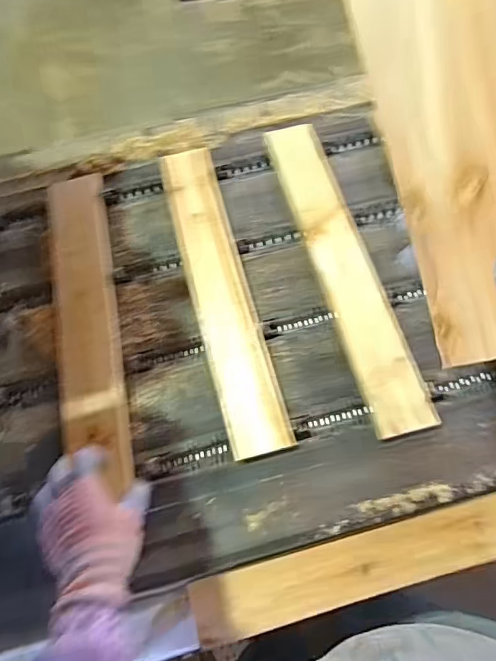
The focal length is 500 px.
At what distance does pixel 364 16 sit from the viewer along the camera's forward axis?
0.226 metres

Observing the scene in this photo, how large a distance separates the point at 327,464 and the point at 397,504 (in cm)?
7.8

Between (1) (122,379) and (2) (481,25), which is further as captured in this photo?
(1) (122,379)

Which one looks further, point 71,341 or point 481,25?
point 71,341

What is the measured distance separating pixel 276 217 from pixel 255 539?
409 mm

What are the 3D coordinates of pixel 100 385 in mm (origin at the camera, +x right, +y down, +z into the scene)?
(-165, 62, 552)

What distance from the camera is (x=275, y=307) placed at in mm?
614

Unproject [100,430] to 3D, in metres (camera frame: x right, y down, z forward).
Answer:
(-0.157, 0.106, 0.527)

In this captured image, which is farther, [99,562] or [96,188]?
[96,188]

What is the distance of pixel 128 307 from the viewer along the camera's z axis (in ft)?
1.997

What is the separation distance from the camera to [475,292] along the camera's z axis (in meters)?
0.256

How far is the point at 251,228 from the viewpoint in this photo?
0.674 metres

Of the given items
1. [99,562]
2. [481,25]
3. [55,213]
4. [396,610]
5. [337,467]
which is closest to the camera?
[481,25]

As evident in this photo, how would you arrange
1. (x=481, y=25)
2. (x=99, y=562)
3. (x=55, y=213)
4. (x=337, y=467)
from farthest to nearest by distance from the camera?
(x=55, y=213) → (x=337, y=467) → (x=99, y=562) → (x=481, y=25)

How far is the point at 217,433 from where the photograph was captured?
1.803 feet

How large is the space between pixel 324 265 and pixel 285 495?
27.0 centimetres

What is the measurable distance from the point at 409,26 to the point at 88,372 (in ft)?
1.506

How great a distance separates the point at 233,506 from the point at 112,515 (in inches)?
5.16

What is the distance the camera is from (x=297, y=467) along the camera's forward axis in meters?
0.539

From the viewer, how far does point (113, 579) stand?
41.8 cm

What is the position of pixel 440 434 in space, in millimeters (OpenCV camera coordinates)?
(206, 112, 551)

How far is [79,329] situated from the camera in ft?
1.903

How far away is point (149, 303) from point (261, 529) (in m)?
0.290
